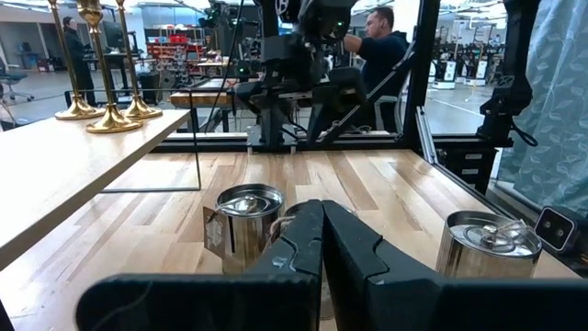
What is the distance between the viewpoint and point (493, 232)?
0.26m

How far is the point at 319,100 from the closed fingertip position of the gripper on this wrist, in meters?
0.31

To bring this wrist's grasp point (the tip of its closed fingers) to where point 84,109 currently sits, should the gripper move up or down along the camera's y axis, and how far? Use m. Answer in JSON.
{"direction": "up", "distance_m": 0.110}

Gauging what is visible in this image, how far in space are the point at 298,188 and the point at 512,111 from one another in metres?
0.58

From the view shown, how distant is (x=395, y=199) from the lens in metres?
0.53

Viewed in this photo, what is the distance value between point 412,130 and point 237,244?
61.3 cm

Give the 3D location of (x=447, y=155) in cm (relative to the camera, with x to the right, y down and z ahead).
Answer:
(39.7, -3.3, 77.5)

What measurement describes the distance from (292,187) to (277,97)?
205mm

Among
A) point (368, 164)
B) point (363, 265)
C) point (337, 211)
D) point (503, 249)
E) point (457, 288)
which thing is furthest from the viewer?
point (368, 164)

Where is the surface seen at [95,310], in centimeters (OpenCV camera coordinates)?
(-2.5, 1.7, 3.6)

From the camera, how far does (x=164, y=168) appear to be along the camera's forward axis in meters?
0.64

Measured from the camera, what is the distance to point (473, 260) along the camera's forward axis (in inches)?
9.86

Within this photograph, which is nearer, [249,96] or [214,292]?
[214,292]

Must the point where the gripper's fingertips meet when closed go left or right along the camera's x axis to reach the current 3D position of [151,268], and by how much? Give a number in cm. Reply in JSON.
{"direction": "left", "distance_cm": 18.9}

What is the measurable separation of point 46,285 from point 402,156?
688 millimetres

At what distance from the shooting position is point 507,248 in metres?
0.24

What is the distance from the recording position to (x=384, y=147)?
78.1cm

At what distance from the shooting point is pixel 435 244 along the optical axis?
0.41 m

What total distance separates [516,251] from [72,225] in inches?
22.08

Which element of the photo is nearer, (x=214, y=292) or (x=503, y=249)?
(x=214, y=292)

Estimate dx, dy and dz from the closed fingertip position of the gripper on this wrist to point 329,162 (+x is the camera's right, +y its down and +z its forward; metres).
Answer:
(0.066, -0.033, 0.576)

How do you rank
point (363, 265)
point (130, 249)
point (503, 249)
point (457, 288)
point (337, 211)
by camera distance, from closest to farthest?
point (457, 288) → point (363, 265) → point (337, 211) → point (503, 249) → point (130, 249)

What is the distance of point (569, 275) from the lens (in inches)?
13.29

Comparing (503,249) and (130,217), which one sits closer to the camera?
(503,249)

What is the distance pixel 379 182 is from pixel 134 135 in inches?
17.11

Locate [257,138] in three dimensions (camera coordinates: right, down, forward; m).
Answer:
(-0.097, -0.075, 0.749)

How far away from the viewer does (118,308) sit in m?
0.04
